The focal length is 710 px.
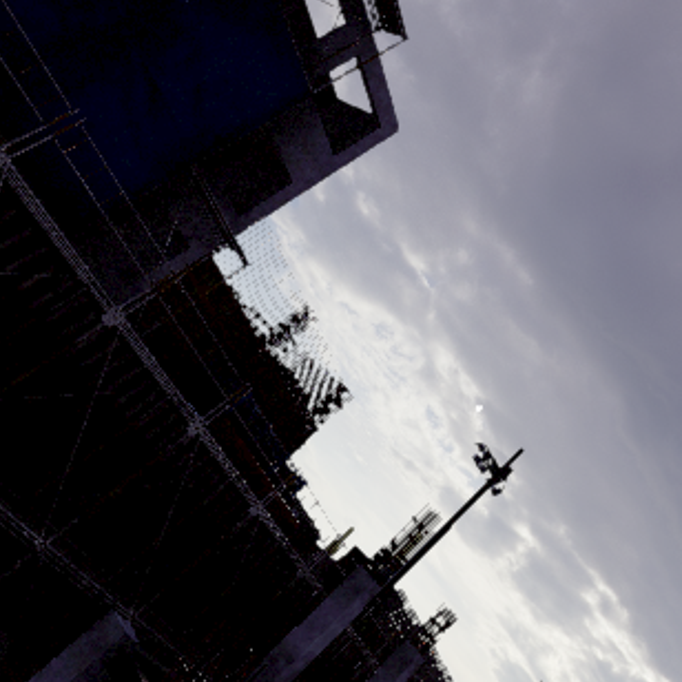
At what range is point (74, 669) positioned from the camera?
14063mm

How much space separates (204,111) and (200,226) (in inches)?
183

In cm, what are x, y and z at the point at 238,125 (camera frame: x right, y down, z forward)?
(-283, -630, 2046)

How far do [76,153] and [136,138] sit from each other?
4.80 feet

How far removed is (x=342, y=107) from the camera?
2811cm

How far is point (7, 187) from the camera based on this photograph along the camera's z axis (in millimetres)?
14933

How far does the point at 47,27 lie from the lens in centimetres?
1671

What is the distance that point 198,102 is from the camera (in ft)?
64.0

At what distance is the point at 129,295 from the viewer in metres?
23.5

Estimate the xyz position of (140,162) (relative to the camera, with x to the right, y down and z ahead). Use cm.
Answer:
(-511, -486, 1950)

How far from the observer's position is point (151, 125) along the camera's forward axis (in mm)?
19138

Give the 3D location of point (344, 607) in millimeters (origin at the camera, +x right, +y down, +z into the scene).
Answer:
(280, 6231, 18437)

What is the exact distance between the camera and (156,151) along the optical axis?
1957cm

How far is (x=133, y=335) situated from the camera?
1632cm

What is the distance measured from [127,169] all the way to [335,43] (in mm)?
8176
